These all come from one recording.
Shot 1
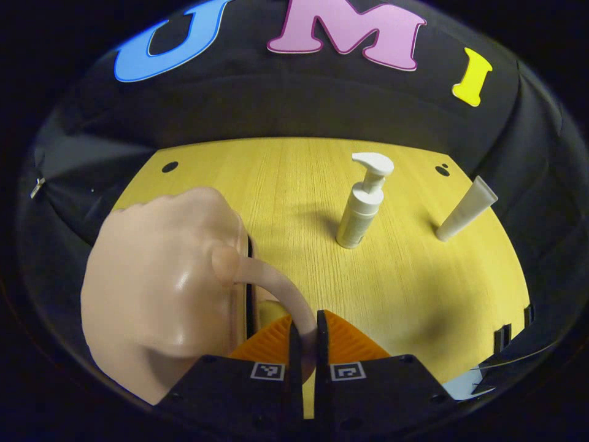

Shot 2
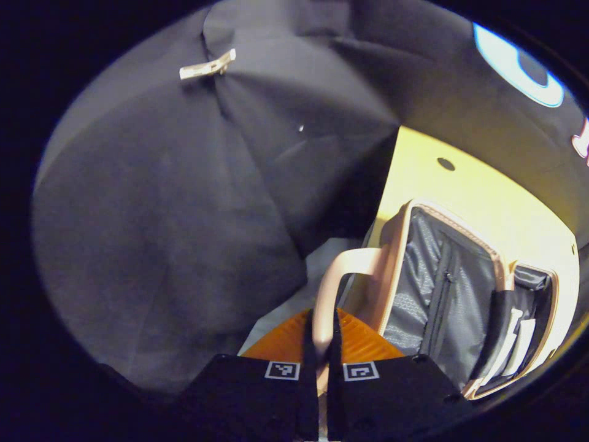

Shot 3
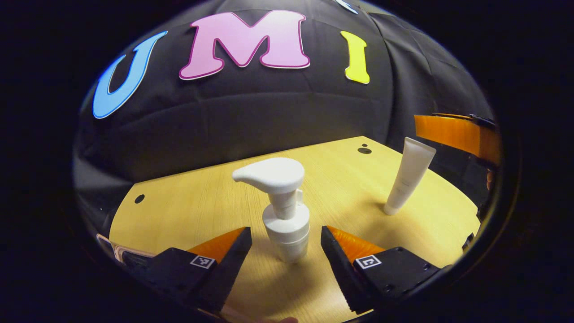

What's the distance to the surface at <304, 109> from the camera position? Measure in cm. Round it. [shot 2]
Approx. 40 cm
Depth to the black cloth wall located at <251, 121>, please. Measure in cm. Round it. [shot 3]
Approx. 41 cm
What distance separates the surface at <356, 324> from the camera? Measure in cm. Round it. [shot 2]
Approx. 11 cm
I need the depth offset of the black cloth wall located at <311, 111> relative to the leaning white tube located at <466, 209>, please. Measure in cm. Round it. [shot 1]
Approx. 20 cm
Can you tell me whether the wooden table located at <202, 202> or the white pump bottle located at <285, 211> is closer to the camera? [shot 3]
The white pump bottle
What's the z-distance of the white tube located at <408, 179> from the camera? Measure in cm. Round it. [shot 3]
Approx. 19 cm
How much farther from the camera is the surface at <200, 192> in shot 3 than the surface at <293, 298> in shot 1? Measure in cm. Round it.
22 cm
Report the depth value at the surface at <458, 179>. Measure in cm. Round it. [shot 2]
Approx. 36 cm
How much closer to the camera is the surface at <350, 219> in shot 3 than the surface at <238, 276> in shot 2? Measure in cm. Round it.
28 cm
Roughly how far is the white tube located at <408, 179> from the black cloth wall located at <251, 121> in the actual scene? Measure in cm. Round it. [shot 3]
Approx. 43 cm
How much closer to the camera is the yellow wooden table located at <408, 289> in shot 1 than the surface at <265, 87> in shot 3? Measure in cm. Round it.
6 cm
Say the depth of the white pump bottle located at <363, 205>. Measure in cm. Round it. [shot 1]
Approx. 26 cm
